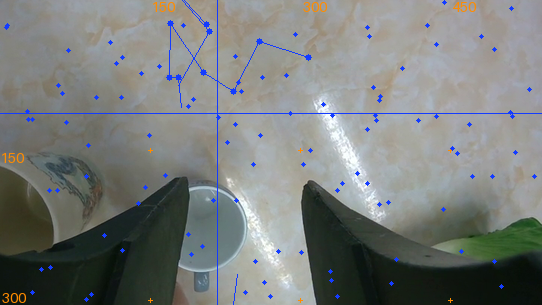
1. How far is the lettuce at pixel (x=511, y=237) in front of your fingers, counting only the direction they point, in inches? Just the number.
2.1
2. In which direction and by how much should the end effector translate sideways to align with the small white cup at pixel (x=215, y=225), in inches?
left by 0.9
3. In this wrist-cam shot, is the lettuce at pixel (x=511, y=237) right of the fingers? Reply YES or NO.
YES.
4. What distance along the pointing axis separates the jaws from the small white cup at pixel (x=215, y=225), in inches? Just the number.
1.6
